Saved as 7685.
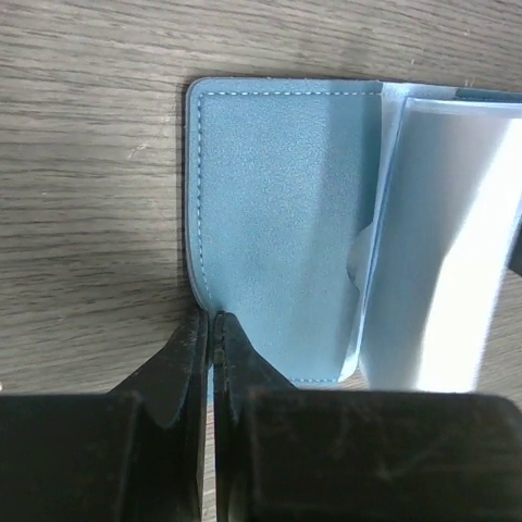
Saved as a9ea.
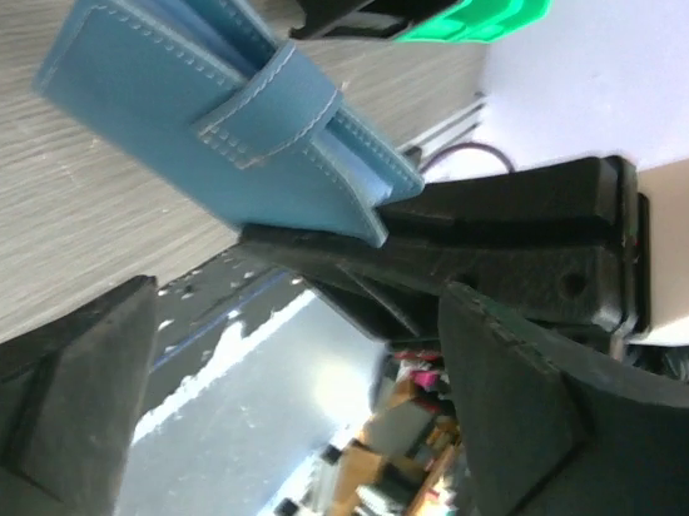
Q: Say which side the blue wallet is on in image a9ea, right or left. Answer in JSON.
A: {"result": "left"}
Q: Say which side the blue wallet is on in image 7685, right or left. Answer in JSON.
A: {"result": "right"}
